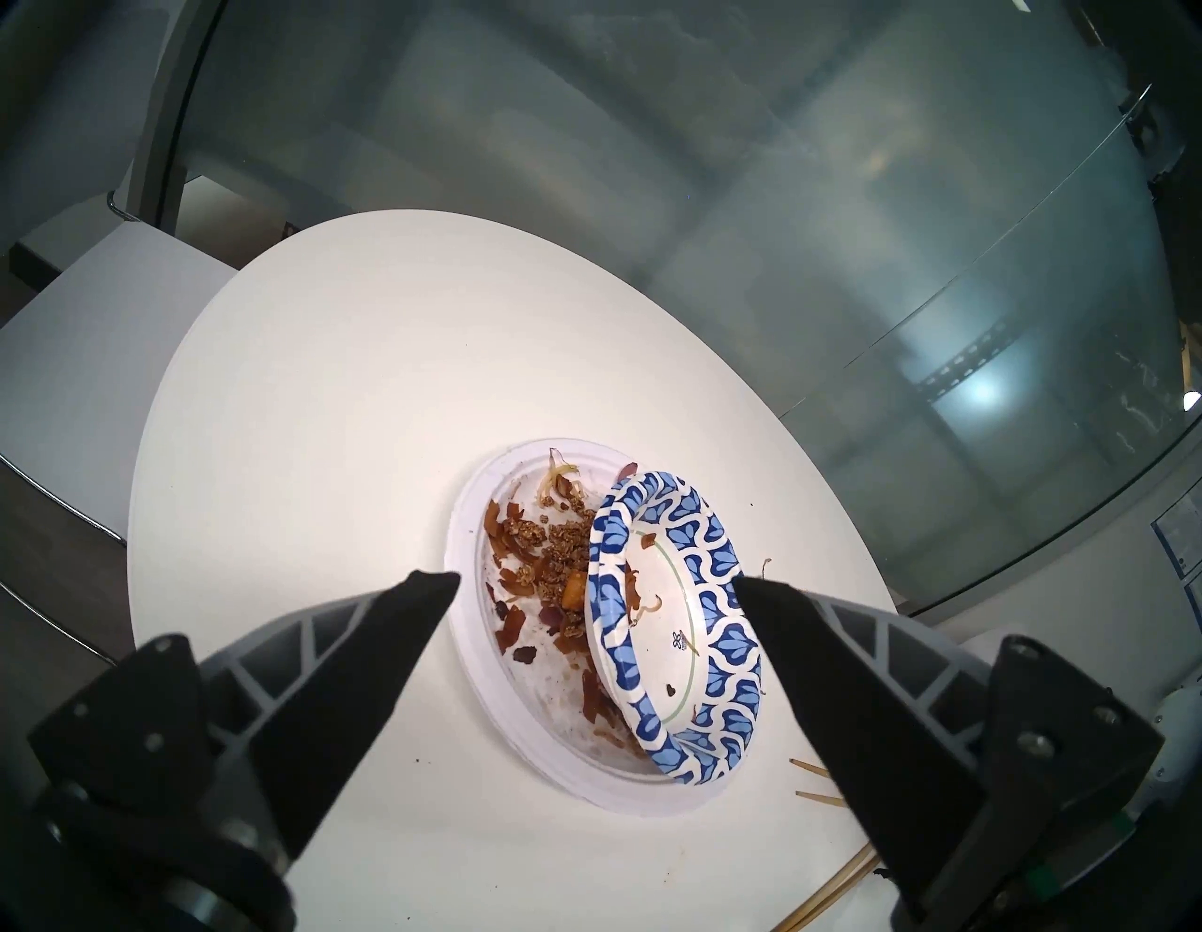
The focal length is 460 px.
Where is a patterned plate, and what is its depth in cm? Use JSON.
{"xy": [669, 618], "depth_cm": 31.9}
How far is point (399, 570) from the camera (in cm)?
23.7
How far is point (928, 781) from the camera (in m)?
0.052
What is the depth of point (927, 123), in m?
0.627
